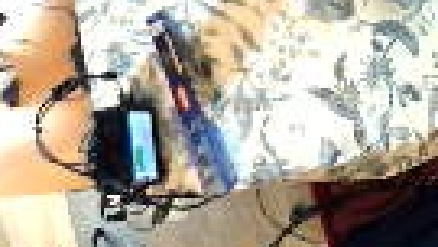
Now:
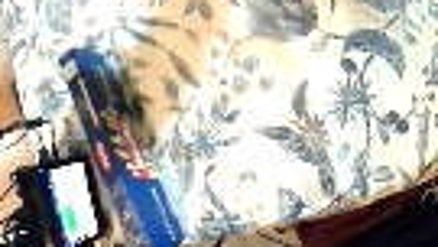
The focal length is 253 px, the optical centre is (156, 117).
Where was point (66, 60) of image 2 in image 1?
[154, 19]
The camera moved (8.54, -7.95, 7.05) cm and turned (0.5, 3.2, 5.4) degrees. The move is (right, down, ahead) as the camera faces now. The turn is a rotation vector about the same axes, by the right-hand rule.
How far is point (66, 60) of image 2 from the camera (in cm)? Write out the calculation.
In image 1: (154, 19)
Lens distortion: too large to triangulate
Depth ≈ 35.4 cm
